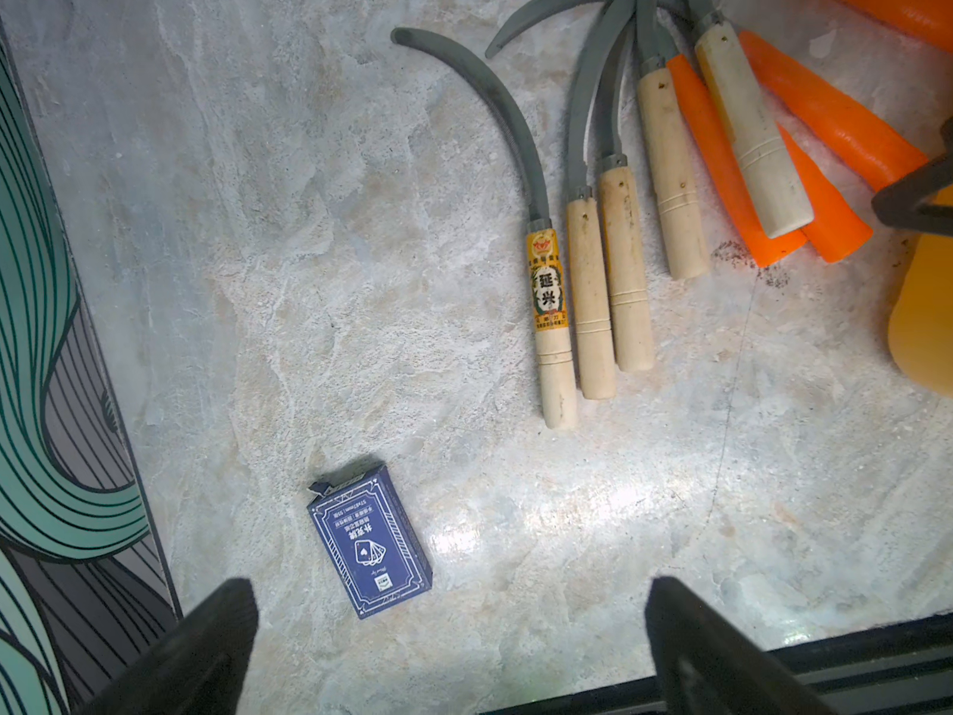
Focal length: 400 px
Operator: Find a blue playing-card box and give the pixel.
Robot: (371, 543)
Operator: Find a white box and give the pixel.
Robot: not in frame
